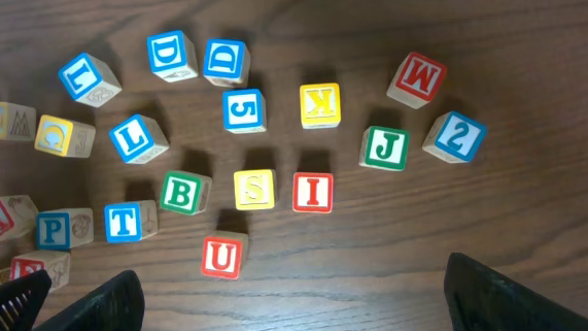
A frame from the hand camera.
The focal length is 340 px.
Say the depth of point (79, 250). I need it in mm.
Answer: 296 millimeters
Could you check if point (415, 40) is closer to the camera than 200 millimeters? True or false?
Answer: false
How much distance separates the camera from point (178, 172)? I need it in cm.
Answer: 26.4 centimeters
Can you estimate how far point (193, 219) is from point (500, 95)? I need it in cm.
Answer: 28.0 centimeters
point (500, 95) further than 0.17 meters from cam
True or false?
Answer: true
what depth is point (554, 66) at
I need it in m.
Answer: 0.279 meters
